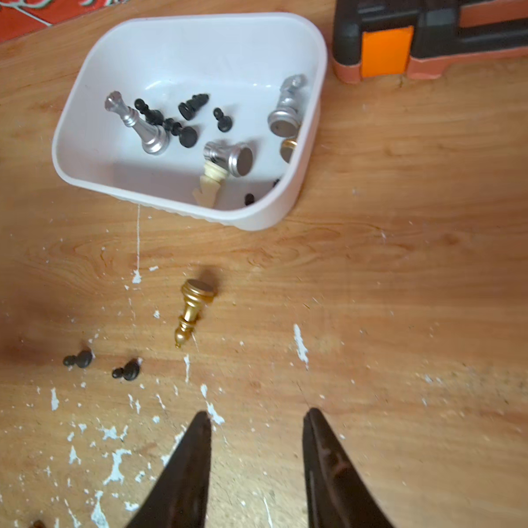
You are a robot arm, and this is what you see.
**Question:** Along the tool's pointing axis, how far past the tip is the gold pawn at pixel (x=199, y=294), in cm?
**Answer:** 14.6 centimeters from the fingertips.

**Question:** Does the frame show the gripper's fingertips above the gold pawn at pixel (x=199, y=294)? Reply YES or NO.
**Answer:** NO.

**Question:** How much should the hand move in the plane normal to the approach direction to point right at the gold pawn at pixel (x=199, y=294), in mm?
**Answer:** To line the gripper up with the gold pawn at pixel (x=199, y=294) in its own frame, it should move 52 millimeters to the left and 48 millimeters down.

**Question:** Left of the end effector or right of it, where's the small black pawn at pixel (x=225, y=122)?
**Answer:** That's left.

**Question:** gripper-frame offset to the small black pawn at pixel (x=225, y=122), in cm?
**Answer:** It's 3.6 centimeters to the left, 6.8 centimeters up and 26.2 centimeters forward.

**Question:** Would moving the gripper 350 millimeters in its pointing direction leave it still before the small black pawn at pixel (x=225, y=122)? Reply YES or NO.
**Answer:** NO.

